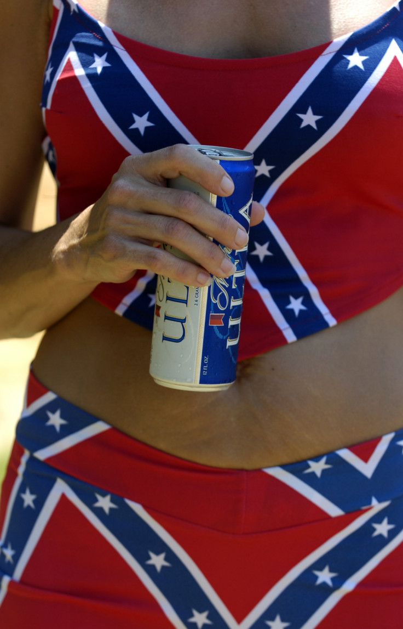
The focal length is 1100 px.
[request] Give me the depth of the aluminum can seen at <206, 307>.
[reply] 743 mm
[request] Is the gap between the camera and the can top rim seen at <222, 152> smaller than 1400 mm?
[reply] yes
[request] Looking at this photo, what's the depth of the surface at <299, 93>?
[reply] 816 mm
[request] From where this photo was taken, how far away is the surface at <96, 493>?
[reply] 861 mm
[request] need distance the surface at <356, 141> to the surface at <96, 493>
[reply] 336 mm
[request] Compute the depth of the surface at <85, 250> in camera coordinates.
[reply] 793 mm
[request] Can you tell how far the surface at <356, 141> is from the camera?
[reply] 818 mm
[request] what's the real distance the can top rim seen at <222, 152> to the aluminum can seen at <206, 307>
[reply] 107 mm
